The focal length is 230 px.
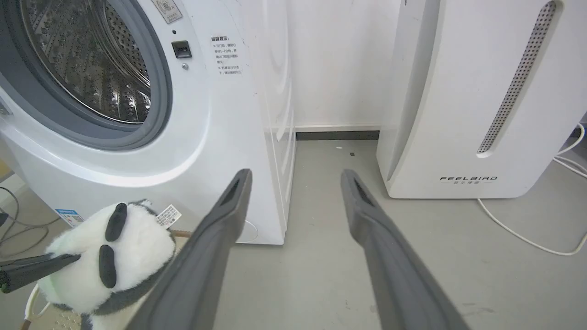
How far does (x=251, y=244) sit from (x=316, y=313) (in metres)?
0.23

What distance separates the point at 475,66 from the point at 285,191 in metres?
0.48

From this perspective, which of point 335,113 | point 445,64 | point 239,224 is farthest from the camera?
point 335,113

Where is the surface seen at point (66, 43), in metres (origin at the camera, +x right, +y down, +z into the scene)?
(-0.613, -0.326, 0.574)

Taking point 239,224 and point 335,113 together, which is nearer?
point 239,224

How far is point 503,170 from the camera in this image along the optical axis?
56.2 centimetres

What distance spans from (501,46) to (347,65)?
45.3 cm

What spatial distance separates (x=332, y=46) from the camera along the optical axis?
741mm

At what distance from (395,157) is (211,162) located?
0.48 metres

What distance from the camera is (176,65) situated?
32.2 cm

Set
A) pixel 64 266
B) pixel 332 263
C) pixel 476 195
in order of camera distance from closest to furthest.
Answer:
pixel 64 266, pixel 332 263, pixel 476 195

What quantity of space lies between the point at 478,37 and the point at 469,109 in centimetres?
14.4

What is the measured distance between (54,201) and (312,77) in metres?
0.84

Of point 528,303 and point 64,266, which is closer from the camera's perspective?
point 64,266

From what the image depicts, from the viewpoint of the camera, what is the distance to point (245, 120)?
1.136 feet

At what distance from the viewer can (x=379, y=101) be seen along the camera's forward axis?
0.84 metres

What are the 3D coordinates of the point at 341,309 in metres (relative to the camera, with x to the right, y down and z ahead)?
(0.105, 0.312, 0.475)

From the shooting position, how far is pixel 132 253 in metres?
0.29

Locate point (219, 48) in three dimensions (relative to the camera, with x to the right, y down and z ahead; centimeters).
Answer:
(-9.2, -14.6, 28.4)

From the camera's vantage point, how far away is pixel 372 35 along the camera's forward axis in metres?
0.71

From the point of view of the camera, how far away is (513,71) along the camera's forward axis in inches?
15.77

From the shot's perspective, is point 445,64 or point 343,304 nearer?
point 445,64

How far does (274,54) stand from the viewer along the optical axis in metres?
0.45
